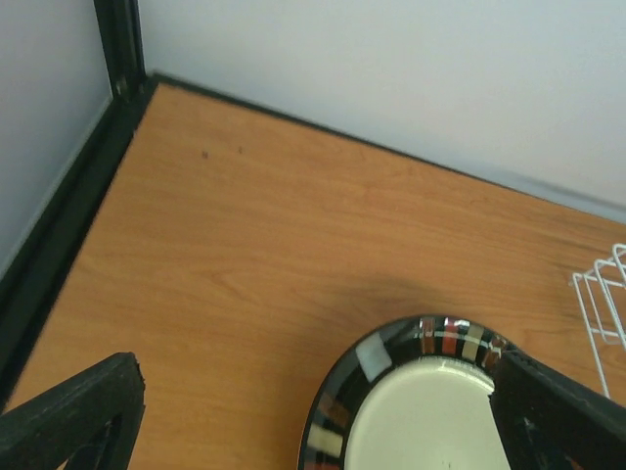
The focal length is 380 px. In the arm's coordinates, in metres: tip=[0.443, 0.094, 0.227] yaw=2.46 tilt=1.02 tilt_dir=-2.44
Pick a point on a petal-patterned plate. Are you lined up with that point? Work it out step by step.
Petal-patterned plate: at (431, 347)
Where the gripper would land if it went straight down: (225, 439)
Gap right in the picture ≈ 0.143 m
Gap up in the picture ≈ 0.063 m
Picture right, in the arm's axes = (cos(yaw), sin(yaw)) = (cos(2.46), sin(2.46)) = (-0.777, 0.630)
Picture up, in the arm's axes = (-sin(yaw), cos(yaw)) = (-0.630, -0.777)
Move = gap right × picture right + gap up × picture up = 0.143 × (-0.777, 0.630) + 0.063 × (-0.630, -0.777) = (-0.151, 0.041) m
Target = tip + move = (0.443, 0.094) + (-0.151, 0.041) = (0.292, 0.135) m
Distance to move = √((-0.151)² + 0.041²) = 0.156 m
Lined up (within 0.02 m)? 0.156 ≥ 0.02, so no
